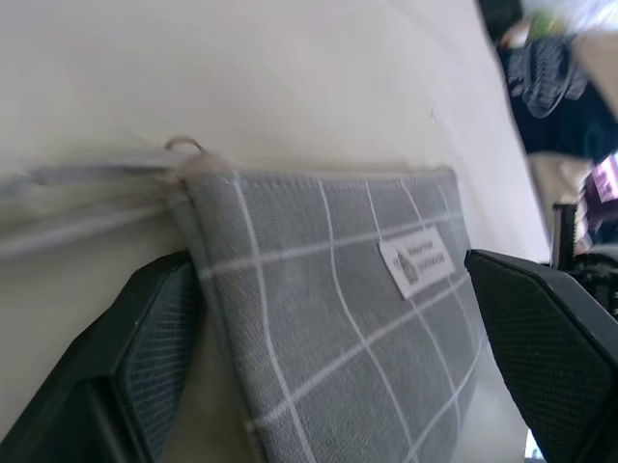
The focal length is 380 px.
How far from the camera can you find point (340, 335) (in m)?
0.108

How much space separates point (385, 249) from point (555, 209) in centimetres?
14.2

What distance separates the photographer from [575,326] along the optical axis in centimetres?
6.3

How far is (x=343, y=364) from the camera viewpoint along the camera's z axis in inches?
4.12

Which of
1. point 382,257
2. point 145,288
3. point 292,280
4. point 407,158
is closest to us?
point 145,288

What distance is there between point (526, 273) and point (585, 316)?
1.5 cm

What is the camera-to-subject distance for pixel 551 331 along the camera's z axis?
68mm

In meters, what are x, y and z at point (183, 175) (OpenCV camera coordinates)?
(-0.027, -0.013, 0.083)

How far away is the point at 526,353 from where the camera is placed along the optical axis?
0.245ft

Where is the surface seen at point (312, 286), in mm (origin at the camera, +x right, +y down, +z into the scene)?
(1, 15, 105)

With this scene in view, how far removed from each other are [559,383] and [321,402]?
51mm

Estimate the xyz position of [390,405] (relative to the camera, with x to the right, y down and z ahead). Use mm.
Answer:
(25, 53, 116)

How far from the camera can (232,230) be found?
0.087m

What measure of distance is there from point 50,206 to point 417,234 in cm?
13.5

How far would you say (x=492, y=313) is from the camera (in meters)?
0.090

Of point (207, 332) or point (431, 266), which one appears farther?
point (431, 266)

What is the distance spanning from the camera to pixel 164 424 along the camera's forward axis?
6.9 centimetres

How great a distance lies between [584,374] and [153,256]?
86 millimetres

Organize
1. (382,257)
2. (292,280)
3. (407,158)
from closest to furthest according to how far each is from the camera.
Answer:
(292,280) → (382,257) → (407,158)

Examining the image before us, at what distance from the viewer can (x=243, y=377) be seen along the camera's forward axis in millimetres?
80

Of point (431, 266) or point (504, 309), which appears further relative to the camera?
point (431, 266)

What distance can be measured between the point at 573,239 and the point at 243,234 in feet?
0.680
